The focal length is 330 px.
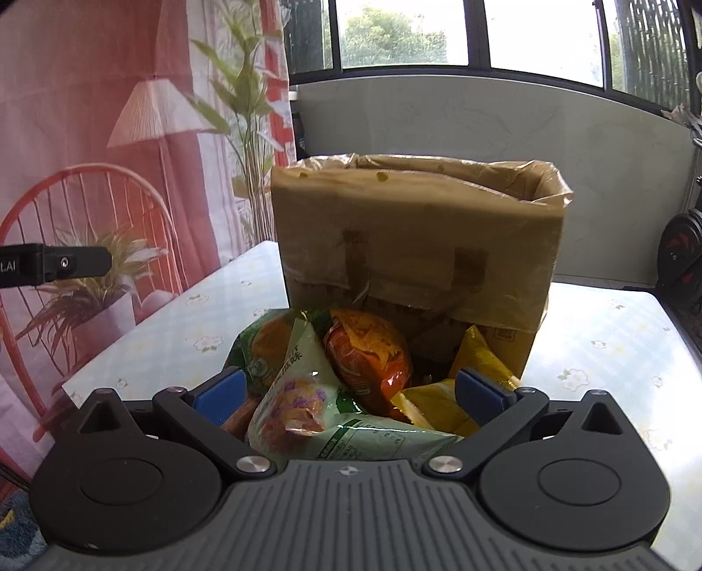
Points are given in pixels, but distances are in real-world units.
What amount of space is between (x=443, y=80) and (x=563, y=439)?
1.588 metres

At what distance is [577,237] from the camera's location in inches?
54.96

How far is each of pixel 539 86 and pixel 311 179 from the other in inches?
57.86

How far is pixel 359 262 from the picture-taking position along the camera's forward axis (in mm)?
320

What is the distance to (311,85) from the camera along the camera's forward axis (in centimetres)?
140.0

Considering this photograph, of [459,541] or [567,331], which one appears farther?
[567,331]

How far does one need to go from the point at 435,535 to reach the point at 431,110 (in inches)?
62.68

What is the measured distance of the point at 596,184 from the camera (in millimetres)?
1229

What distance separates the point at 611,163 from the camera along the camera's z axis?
1.144 meters

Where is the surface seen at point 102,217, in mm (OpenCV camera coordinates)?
(-414, -123, 426)

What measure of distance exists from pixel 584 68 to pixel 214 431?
6.455ft

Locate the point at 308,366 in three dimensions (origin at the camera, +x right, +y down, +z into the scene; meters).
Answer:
(-0.029, 0.053, 0.226)

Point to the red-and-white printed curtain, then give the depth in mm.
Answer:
[110,132], 394 mm

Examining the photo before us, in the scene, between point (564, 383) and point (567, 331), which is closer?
point (564, 383)

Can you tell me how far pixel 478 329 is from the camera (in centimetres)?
28.8

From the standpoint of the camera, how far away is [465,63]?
4.143ft

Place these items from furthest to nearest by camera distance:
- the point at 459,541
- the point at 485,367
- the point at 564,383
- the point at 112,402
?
the point at 564,383 > the point at 485,367 > the point at 112,402 > the point at 459,541

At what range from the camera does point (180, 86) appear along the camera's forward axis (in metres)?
0.501
